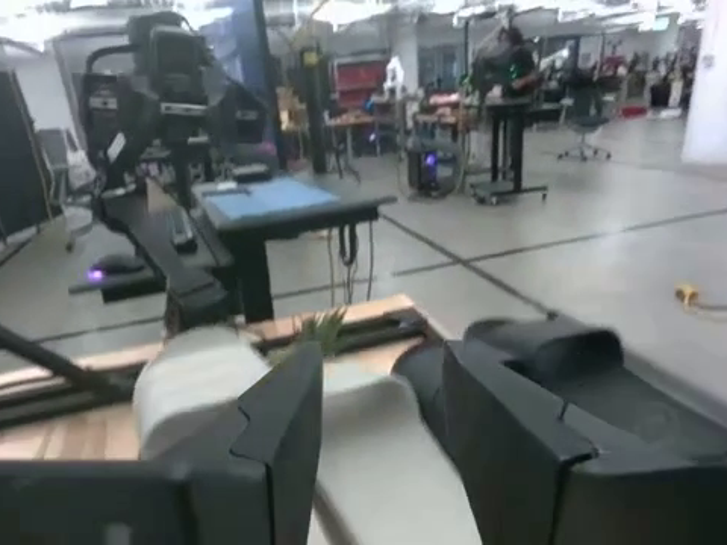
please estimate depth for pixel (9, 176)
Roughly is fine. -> 4.0 meters
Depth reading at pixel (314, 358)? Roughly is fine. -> 0.1 meters
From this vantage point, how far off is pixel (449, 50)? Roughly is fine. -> 5.3 meters
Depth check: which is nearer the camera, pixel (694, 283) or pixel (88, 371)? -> pixel (88, 371)
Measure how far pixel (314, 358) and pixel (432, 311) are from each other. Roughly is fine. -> 2.8 meters
